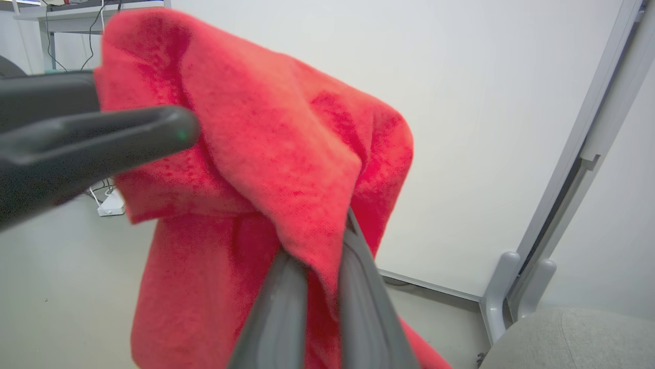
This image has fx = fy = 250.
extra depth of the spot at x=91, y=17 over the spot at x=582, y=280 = 318 mm
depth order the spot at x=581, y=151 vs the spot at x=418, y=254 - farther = The spot at x=418, y=254
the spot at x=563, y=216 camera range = 529 mm
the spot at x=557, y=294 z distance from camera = 599 mm
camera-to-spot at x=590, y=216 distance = 509 mm
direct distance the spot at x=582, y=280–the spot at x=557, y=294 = 65 mm
